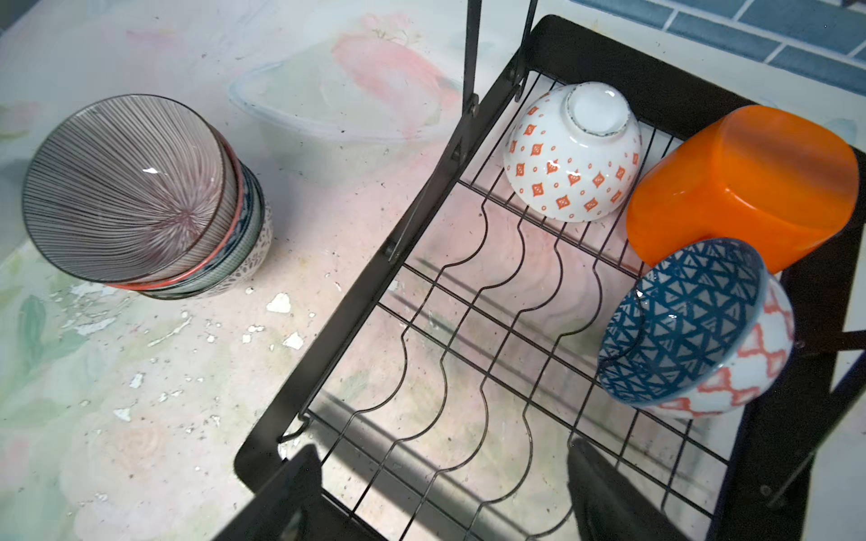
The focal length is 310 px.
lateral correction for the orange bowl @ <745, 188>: right
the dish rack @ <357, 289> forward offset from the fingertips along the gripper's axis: 5 in
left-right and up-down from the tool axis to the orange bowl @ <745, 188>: right by 7 in, up by 2 in
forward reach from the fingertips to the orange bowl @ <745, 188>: 5 in
